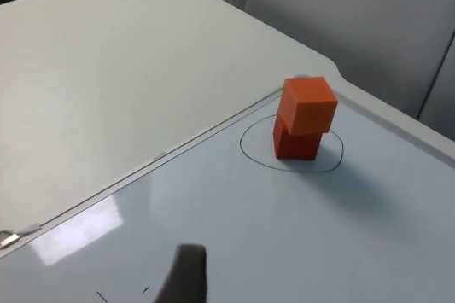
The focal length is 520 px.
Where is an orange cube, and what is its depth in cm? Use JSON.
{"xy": [308, 104], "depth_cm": 59.7}
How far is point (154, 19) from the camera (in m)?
0.94
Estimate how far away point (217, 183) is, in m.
0.64
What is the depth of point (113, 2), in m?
0.98
